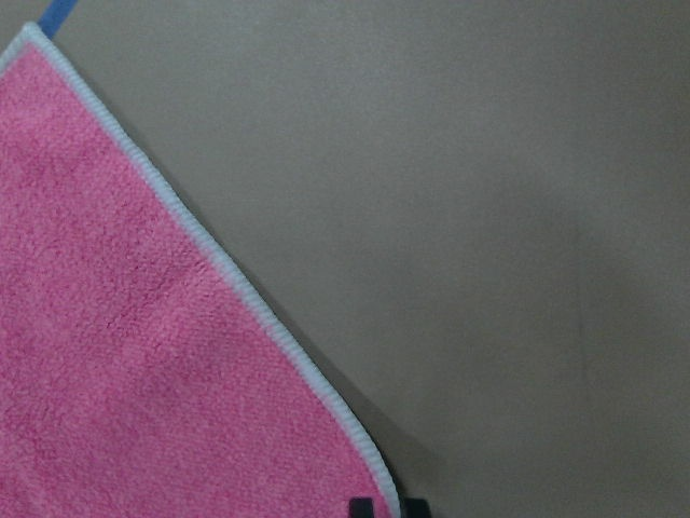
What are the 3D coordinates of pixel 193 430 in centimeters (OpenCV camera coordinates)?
(-5.5, 6.3, 18.1)

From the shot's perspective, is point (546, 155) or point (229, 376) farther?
point (229, 376)

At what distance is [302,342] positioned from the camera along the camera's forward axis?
17.6 cm

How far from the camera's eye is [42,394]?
19.7cm

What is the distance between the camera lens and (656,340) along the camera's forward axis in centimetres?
15.2

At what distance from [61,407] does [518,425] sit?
17.1 cm

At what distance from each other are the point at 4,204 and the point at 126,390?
9.4 centimetres

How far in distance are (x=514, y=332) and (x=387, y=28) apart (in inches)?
4.38

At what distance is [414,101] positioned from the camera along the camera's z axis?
6.64 inches

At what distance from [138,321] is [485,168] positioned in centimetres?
13.8

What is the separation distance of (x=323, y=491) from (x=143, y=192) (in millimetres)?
127

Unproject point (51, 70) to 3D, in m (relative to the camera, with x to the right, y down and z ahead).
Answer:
(-0.119, -0.075, 0.200)

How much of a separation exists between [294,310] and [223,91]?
0.085m

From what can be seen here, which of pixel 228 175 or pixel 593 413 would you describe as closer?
pixel 593 413

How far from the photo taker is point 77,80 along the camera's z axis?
198 mm

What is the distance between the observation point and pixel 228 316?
0.589 ft

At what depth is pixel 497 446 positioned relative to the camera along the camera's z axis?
16.1 centimetres

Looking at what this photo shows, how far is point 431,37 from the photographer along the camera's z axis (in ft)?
0.551

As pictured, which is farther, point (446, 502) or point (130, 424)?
point (130, 424)

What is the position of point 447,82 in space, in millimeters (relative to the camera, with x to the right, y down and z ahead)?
(34, -58, 166)

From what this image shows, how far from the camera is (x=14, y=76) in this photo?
205 mm
